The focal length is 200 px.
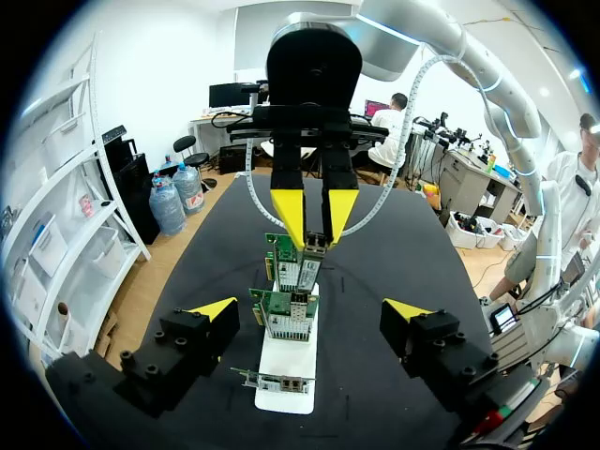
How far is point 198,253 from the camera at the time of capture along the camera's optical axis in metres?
0.379

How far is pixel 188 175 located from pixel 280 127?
170.8 cm

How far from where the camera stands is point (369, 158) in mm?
1902

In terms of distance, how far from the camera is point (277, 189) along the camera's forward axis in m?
0.141

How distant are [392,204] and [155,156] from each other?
2.219 metres

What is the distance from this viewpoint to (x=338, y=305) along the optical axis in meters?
0.320

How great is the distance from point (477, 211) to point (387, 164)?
1188 millimetres

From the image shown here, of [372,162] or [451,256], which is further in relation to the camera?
[372,162]

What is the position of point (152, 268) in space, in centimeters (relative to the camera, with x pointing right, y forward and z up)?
(-120.4, 113.9, -30.2)

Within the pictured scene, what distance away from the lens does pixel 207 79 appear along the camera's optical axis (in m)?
1.979

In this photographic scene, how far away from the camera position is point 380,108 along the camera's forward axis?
7.186 ft

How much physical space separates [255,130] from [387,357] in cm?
34.4

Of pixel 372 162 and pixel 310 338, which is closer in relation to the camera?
pixel 310 338

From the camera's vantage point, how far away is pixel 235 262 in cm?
37.4

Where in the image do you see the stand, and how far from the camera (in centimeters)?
(286, 360), 23.5 centimeters

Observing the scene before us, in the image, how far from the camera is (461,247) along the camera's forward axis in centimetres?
153.4

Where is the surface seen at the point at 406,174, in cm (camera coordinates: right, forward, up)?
(137.4, 247.9, 77.1)

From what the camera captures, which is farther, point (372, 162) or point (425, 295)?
point (372, 162)
